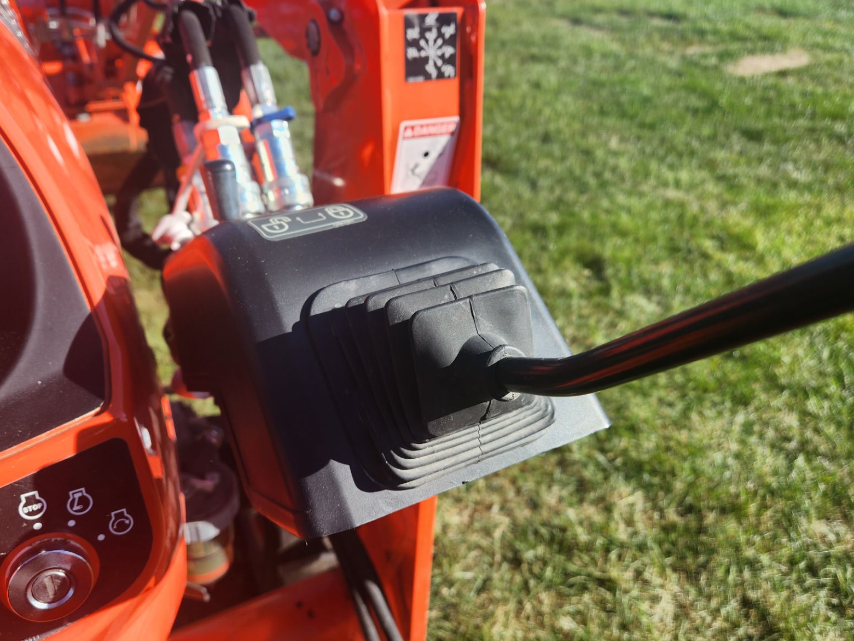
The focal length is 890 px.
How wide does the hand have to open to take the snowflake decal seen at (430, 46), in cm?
About 7.6 cm, judging by the image.
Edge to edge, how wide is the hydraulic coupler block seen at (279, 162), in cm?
It's about 3.8 cm across.
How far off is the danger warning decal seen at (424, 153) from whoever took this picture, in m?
1.031 m or so.
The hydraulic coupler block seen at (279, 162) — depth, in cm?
It's about 94.0 cm away.
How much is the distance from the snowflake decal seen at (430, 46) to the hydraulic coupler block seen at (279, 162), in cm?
Around 21.7 cm.
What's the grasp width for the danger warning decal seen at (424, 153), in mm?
68 mm or so.
